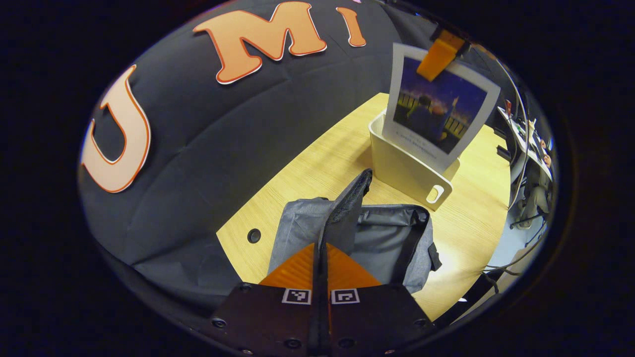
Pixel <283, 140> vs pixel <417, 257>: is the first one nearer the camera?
No
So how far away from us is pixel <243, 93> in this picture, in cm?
30.3 cm or so.
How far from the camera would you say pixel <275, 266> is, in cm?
Looks like 34.5 cm.
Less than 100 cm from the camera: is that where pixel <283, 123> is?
Yes
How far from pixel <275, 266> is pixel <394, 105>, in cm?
The distance is about 49.3 cm.
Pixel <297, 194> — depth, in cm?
The depth is 50.6 cm.
